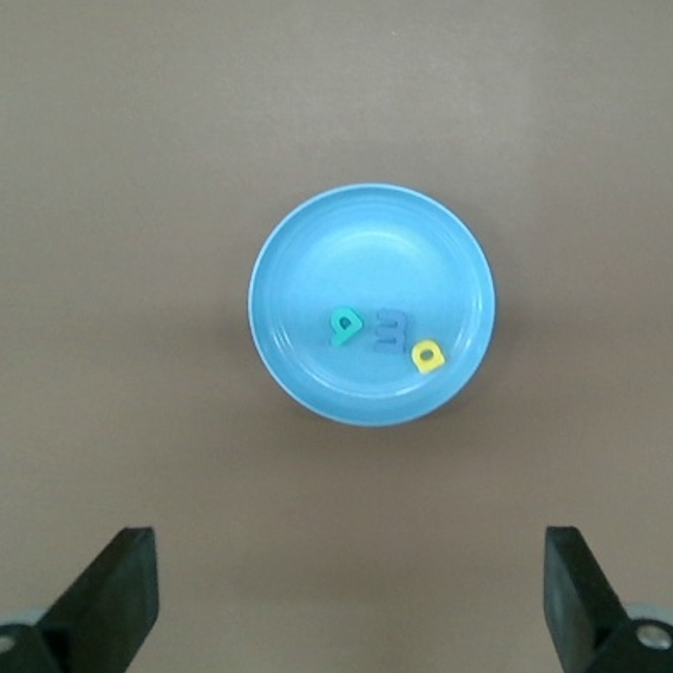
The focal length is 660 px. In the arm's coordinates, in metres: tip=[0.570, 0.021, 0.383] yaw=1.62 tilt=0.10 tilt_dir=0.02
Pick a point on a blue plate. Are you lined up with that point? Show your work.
Blue plate: at (373, 289)
Going straight down, the gripper lands at: (383, 282)
Offset right in the picture ~ -0.008 m
Offset up in the picture ~ -0.007 m
Picture right, in the arm's axes = (cos(yaw), sin(yaw)) = (cos(1.62), sin(1.62)) = (-0.049, 0.999)
Picture up, in the arm's axes = (-sin(yaw), cos(yaw)) = (-0.999, -0.049)
Move = offset right * picture right + offset up * picture up = -0.008 * (-0.049, 0.999) + (-0.007) * (-0.999, -0.049) = (0.007, -0.008) m
New position = tip + move = (0.570, 0.021) + (0.007, -0.008) = (0.577, 0.013) m
Distance to move = sqrt(0.007**2 + (-0.008)**2) = 0.011 m
Lined up (within 0.02 m)? 0.011 < 0.02, so yes
